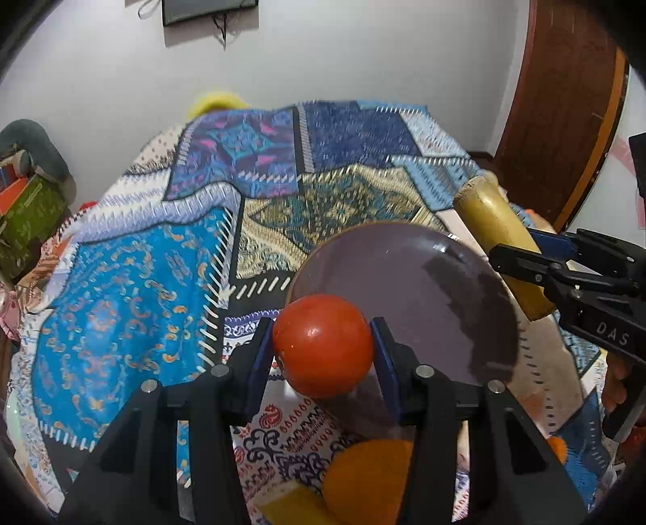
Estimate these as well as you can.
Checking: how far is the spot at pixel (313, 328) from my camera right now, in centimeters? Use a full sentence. Looking through the camera, the spot at pixel (313, 328) is about 9.6 centimeters away.
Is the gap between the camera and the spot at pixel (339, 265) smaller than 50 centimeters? yes
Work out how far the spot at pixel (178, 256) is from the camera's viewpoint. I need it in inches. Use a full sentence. In camera coordinates, the spot at pixel (178, 256) has a depth of 8.6 inches.
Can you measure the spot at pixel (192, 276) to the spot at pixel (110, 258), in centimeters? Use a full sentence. A straight line from the spot at pixel (192, 276) to the spot at pixel (110, 258) would be 11.6 centimeters long.
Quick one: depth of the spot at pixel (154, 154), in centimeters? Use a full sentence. From the viewpoint of this photo, the spot at pixel (154, 154) is 30.4 centimeters away.
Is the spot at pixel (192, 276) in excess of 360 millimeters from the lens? no
